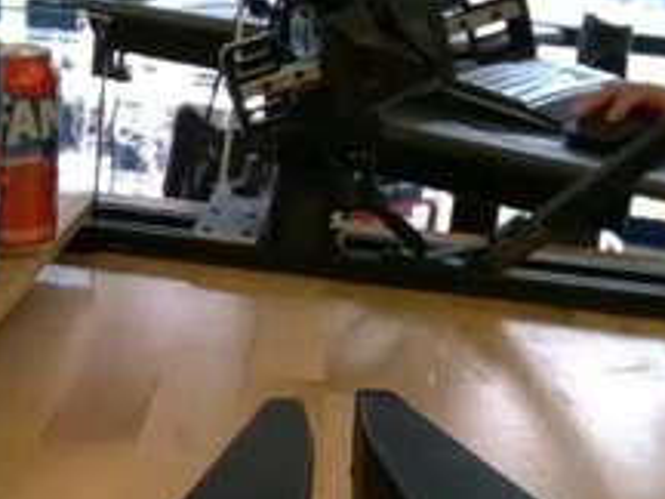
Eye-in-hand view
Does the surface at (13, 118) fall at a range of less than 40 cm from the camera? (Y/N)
N
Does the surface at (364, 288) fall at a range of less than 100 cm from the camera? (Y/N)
Y
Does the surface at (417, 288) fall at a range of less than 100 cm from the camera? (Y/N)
Y
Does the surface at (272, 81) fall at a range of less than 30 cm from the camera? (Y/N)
N
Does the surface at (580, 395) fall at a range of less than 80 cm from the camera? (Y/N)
Y
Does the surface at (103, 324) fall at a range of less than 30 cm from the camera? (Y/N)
N
